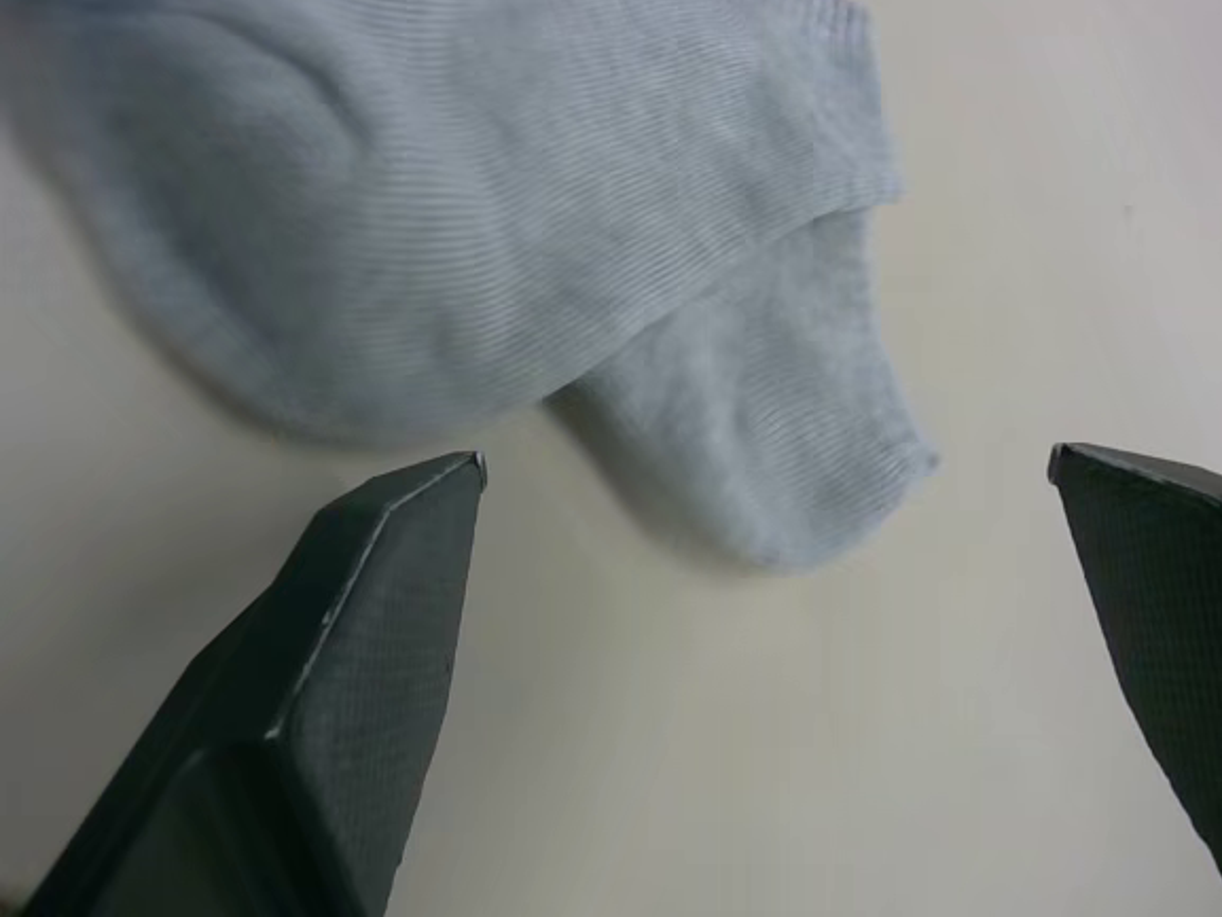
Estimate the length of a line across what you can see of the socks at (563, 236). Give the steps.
Real size ≈ 12.3 cm
Edge pixels: (83, 236), (867, 236)
Apparent size = 867 - 83 = 784 px
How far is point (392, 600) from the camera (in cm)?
7.2
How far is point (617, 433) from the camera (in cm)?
12.4
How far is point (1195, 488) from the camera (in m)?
0.074
